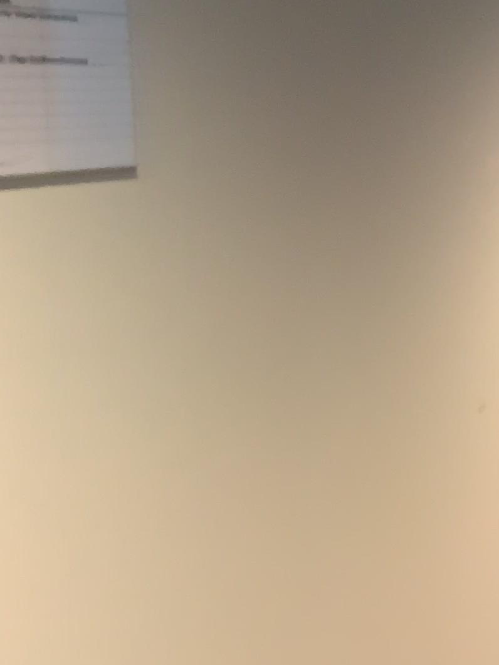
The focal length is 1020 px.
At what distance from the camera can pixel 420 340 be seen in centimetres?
153

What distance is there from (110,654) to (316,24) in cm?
78

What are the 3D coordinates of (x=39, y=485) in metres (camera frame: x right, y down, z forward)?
(-0.21, 0.15, 1.03)

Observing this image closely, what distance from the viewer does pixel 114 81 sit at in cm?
101

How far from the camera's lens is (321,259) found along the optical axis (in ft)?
4.34

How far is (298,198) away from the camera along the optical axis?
1.27 metres

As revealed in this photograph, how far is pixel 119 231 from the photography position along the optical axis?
1.06 meters

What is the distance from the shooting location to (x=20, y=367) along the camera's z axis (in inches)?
39.0

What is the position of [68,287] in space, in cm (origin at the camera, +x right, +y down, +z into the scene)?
(-18, -4, 102)

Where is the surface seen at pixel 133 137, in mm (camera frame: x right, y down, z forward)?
(-121, -204, 1051)

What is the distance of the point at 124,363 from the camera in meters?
1.09

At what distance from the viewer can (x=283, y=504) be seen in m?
1.33

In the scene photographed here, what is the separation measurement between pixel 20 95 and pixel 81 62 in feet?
0.27

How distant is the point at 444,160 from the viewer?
1.52 metres

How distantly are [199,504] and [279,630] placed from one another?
10.3 inches
